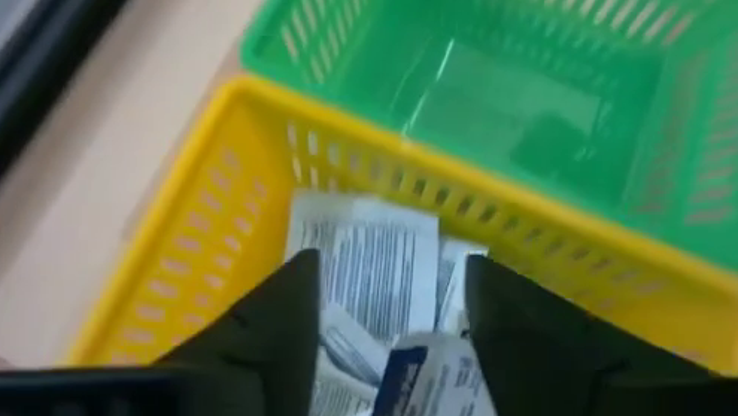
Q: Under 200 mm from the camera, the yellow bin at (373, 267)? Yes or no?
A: yes
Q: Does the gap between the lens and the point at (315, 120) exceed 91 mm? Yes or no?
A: yes
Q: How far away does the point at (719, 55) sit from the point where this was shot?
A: 171 mm
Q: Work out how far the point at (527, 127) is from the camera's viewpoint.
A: 194 mm
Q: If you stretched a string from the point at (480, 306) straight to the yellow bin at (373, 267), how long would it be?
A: 60 mm
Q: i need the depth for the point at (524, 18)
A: 205 mm
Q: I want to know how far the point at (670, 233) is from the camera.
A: 135 mm
